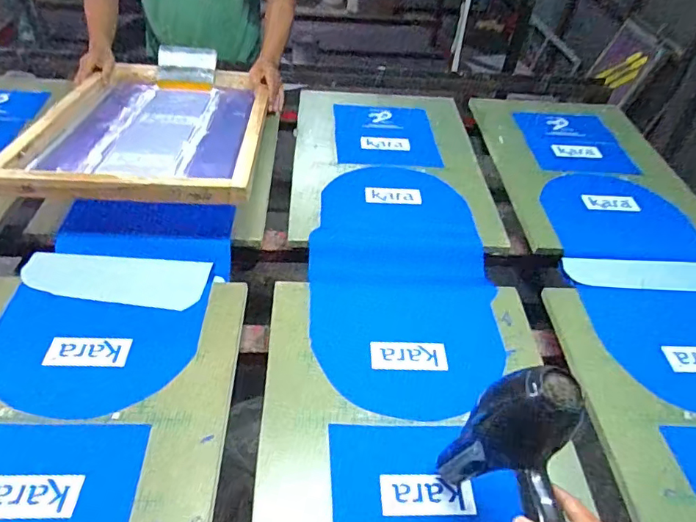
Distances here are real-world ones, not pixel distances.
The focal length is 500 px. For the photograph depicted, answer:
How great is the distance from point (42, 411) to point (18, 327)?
0.172m

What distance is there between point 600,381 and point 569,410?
0.364 metres

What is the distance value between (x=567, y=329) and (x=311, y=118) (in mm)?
815

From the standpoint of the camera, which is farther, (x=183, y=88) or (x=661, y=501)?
(x=183, y=88)

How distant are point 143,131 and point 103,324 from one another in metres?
0.496

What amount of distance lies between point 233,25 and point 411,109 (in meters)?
0.564

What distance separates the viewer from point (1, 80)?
1451 millimetres

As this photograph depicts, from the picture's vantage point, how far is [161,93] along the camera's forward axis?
4.257 feet

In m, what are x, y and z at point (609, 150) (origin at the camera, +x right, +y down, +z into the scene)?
(0.653, -0.275, 1.240)

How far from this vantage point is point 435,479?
0.659m

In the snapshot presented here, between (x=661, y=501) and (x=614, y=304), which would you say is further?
(x=614, y=304)

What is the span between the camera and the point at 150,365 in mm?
761

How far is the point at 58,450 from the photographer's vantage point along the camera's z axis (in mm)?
652

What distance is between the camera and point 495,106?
142.2cm

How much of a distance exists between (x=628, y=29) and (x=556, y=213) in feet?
5.732

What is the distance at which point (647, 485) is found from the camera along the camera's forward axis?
662 millimetres

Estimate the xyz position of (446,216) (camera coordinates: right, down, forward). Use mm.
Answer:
(208, -93, 1053)

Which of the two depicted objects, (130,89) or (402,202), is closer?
(402,202)

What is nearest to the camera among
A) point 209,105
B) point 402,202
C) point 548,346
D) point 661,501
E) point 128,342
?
point 661,501

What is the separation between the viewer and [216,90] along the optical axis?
1319 mm

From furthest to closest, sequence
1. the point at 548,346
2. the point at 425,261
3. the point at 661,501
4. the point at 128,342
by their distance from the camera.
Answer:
the point at 425,261, the point at 548,346, the point at 128,342, the point at 661,501

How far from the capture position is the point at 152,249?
948 millimetres

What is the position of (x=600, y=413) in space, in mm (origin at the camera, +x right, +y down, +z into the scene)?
(381, 231, 747)
